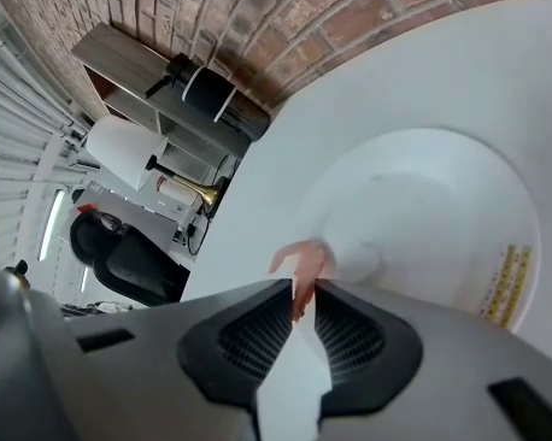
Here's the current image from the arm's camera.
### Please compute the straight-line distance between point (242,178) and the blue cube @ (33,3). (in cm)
I don't see a blue cube.

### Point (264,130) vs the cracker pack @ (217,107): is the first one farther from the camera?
The camera can't see the cracker pack from here.

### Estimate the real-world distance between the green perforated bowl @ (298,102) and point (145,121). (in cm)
This photo doesn't show any green perforated bowl.

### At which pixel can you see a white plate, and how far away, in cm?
(441,205), 7 centimeters

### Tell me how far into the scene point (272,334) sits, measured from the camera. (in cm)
That's 10 centimeters.

